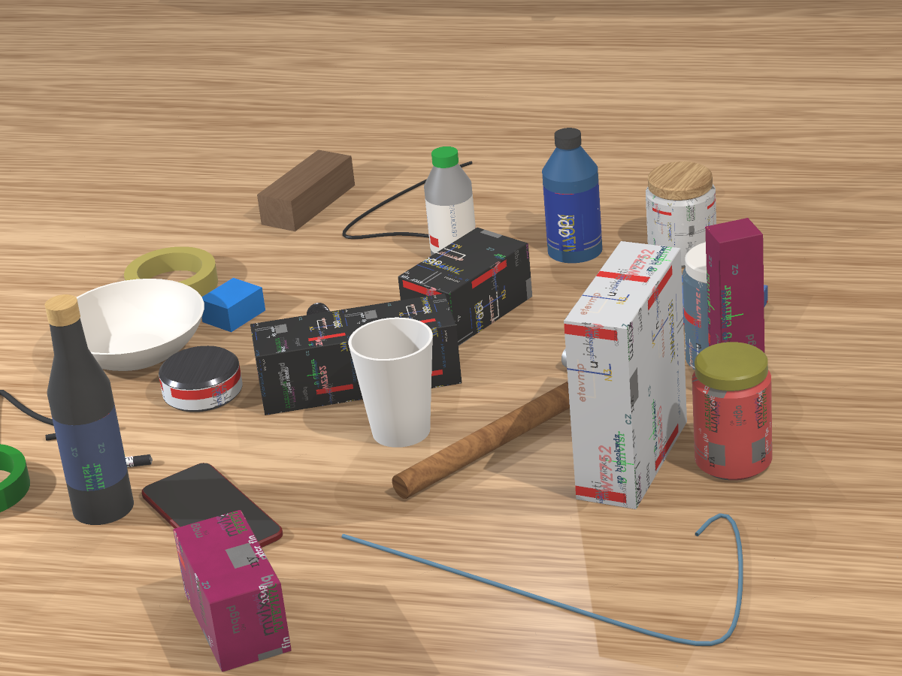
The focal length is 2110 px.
**Question:** Answer this for the image: the block near (306,190) closer to the camera than the cup near (395,378)? Reply YES or NO.
**Answer:** NO.

**Question:** Please tell me the depth of the spot at pixel (624,505) as seen from the camera. I need it in m.
**Answer:** 1.98 metres.

**Question:** How do the can near (200,378) and the spot at pixel (282,132) compare, which is closer to the camera?
**Answer:** The can near (200,378).

